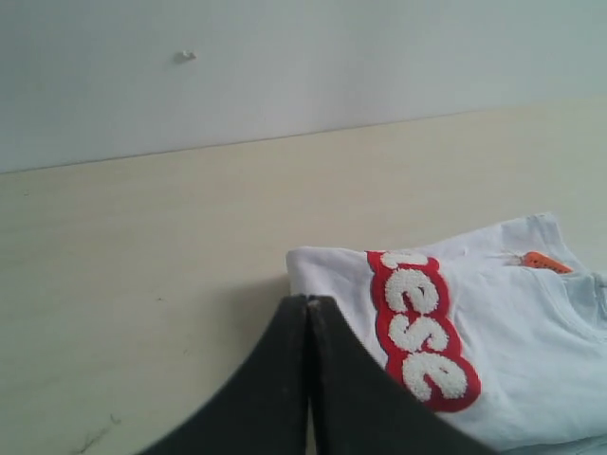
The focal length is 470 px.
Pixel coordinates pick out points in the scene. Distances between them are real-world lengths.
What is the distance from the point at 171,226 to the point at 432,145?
39.0 cm

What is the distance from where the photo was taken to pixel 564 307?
44.3cm

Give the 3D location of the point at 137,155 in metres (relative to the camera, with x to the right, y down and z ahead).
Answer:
(-0.212, -0.065, 0.607)

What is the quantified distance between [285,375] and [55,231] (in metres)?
0.496

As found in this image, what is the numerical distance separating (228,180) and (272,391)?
21.08 inches

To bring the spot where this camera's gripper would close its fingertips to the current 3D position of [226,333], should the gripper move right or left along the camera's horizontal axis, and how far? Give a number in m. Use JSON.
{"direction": "left", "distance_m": 0.070}

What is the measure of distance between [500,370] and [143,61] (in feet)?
1.535

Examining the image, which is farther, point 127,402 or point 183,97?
point 183,97

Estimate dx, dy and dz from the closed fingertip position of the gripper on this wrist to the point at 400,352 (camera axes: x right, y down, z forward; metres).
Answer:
(0.078, 0.086, 0.261)

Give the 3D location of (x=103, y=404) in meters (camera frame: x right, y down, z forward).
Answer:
(-0.150, 0.150, 0.358)

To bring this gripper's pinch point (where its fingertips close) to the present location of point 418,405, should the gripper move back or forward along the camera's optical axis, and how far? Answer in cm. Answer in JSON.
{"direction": "back", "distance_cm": 4.9}

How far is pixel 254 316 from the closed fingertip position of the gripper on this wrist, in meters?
0.330

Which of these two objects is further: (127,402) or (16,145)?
(16,145)

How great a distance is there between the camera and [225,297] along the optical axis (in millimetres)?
452

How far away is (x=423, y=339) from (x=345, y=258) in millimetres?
97

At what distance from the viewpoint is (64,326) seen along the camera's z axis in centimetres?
41.2

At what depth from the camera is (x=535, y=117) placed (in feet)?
2.489

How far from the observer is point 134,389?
37.1 centimetres

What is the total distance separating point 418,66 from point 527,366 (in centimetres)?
42.1

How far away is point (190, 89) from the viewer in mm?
563

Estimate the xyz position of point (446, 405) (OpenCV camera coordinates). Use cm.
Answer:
(10.5, 14.5, 34.5)

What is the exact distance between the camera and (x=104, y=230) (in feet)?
1.673

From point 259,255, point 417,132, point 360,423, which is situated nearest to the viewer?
point 360,423

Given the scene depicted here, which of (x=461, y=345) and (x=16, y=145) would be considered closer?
(x=461, y=345)

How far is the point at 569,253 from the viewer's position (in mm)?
514

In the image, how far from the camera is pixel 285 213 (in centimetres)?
55.7

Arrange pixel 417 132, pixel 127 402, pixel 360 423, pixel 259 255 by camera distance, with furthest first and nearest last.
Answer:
pixel 417 132 > pixel 259 255 > pixel 127 402 > pixel 360 423
